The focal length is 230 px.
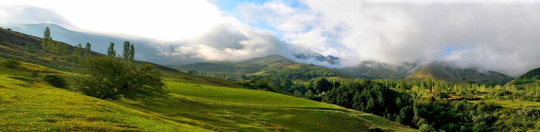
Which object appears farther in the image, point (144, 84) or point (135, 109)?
point (144, 84)

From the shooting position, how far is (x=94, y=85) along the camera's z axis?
45250mm

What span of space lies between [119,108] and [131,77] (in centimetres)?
1800

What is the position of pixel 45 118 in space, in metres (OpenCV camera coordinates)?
(-20.51, 4.80, 21.38)

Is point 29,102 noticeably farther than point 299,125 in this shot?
No

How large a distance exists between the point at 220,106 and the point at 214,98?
15054 mm

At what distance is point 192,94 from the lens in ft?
245

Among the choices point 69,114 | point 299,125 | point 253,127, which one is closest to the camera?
point 69,114

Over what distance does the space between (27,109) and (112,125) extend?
8851 mm

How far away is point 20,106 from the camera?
24031 millimetres

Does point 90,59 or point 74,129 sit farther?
point 90,59

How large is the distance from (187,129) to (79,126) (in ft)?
40.2

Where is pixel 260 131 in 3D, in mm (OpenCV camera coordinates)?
(-1819, 12090, 43000)

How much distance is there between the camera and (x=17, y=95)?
1134 inches

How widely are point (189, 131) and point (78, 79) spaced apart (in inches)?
1214

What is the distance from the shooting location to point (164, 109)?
4612 centimetres

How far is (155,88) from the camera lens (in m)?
50.4

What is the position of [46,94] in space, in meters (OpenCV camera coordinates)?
(-30.69, 3.97, 32.09)

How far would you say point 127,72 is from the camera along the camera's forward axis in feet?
163

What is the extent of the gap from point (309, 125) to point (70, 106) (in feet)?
142

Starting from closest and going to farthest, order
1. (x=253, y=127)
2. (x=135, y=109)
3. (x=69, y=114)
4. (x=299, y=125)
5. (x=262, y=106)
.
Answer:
(x=69, y=114) < (x=135, y=109) < (x=253, y=127) < (x=299, y=125) < (x=262, y=106)

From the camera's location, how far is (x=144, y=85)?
166 feet

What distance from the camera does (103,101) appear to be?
3481cm
